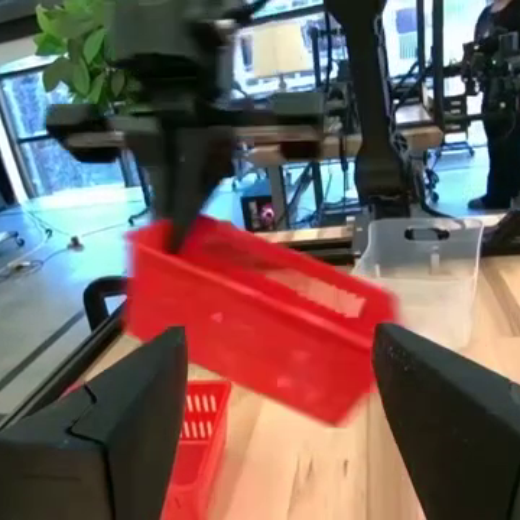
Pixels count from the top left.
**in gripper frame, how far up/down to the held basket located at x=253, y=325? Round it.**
The gripper should go 0.05 meters down.

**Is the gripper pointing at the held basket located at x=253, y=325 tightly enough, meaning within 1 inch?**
No.

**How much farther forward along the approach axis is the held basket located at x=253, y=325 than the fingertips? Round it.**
That'd be 0.11 meters.

